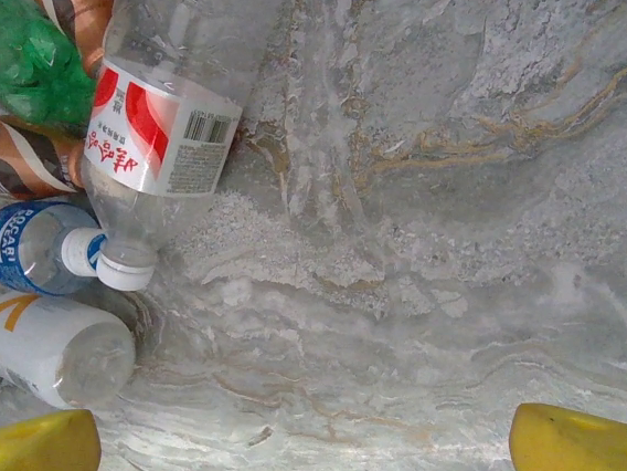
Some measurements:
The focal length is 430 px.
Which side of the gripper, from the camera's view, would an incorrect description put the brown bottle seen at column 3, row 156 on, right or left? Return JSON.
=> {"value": "right"}
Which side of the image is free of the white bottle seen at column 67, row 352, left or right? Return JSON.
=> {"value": "right"}
